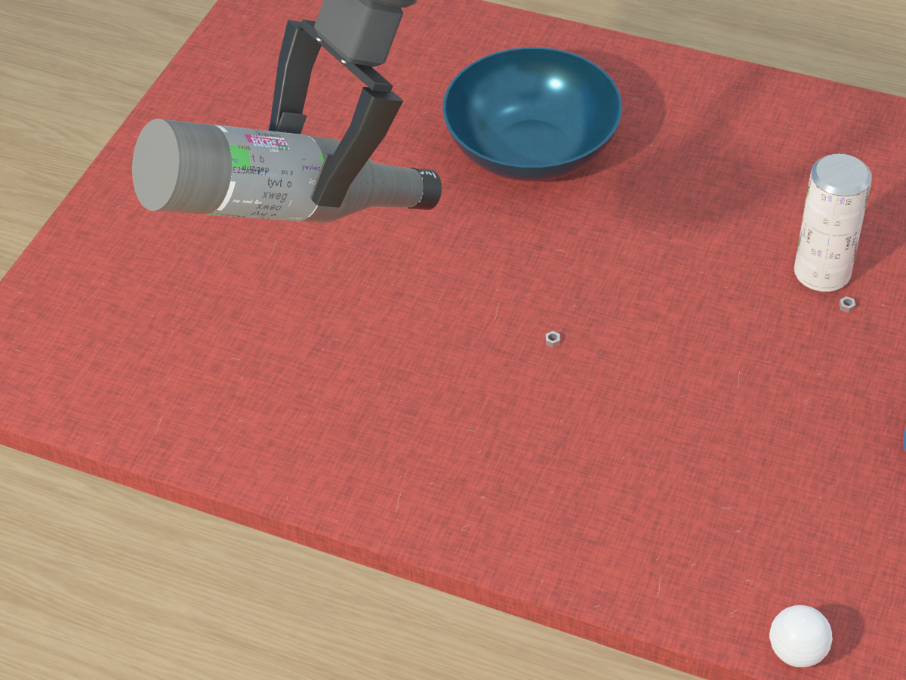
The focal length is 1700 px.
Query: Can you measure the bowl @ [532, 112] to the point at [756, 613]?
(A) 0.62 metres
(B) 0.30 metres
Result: (A)
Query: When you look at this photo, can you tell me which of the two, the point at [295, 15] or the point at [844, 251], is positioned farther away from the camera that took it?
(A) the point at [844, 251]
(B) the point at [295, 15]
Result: (B)
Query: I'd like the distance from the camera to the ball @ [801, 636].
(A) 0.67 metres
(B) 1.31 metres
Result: (B)
